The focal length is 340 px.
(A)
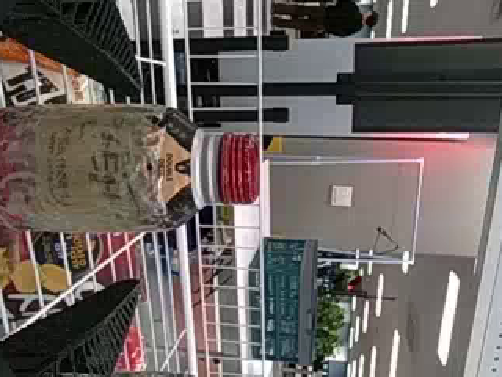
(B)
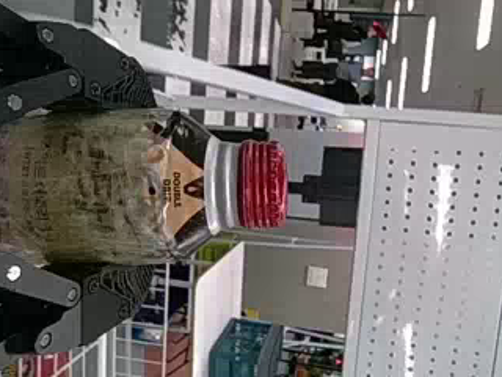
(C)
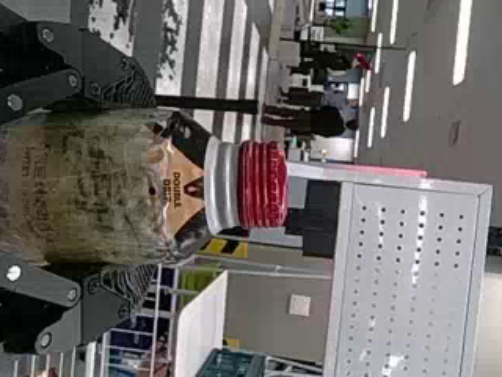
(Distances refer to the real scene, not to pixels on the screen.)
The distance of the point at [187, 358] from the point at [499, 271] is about 1.86 m.
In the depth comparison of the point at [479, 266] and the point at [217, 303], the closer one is the point at [479, 266].
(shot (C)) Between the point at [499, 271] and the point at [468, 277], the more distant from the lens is the point at [499, 271].
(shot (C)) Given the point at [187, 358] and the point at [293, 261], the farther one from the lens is the point at [293, 261].
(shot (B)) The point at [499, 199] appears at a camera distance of 0.36 m.
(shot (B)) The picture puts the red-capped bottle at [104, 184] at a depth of 0.12 m.
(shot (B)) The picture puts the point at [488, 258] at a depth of 0.37 m.
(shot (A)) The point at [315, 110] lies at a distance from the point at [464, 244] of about 1.19 m.
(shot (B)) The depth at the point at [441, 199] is 0.38 m.
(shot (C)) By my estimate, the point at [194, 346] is 1.35 m from the camera.
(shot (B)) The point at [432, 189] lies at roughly 0.38 m from the camera.
